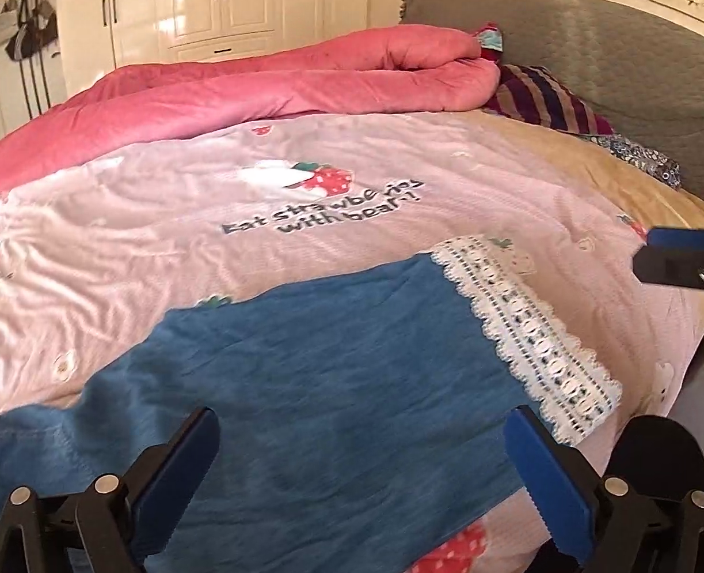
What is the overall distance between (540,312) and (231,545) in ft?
0.884

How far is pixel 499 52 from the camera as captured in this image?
4.150ft

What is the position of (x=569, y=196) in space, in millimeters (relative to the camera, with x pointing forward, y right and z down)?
(437, 315, -138)

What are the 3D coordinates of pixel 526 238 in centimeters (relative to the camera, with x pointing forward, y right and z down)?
(37.8, 20.4, -5.9)

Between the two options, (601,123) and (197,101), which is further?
(601,123)

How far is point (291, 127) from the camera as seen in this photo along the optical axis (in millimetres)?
627

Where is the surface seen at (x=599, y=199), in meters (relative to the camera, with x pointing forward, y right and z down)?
(0.441, 0.380, -0.143)

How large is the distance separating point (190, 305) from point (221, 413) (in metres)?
0.132

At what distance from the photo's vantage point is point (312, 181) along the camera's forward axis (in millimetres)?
467

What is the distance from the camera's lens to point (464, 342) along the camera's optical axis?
0.793ft

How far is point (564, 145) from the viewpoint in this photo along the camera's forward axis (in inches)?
29.82

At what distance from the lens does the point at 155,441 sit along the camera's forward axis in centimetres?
17.8

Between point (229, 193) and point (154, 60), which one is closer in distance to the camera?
point (229, 193)

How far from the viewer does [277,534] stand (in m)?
0.151

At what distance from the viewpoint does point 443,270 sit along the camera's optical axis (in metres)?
0.282

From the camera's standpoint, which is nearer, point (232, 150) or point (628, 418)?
point (628, 418)

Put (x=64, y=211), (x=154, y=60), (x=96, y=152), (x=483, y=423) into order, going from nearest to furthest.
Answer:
1. (x=483, y=423)
2. (x=64, y=211)
3. (x=96, y=152)
4. (x=154, y=60)

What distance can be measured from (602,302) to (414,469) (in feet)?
0.873

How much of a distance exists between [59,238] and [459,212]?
54.7 centimetres

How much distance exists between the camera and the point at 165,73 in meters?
1.141

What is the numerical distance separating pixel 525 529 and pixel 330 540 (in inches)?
5.09

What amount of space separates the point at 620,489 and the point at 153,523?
11.2 centimetres

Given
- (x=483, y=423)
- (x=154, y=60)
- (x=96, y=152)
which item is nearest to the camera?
(x=483, y=423)
